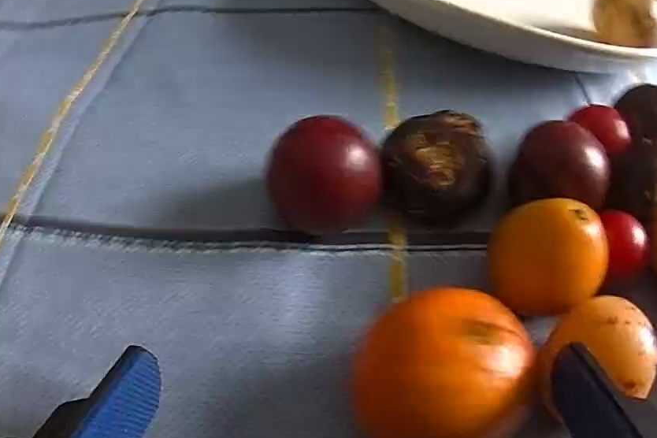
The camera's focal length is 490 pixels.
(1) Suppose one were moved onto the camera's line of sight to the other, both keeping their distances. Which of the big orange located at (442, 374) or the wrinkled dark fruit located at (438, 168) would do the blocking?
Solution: The big orange.
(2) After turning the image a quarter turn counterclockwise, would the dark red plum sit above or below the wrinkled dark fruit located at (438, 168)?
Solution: Below.
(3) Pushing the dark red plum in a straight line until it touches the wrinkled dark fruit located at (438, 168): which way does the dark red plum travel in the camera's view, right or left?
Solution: Right.
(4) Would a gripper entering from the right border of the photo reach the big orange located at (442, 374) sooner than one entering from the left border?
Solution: Yes.
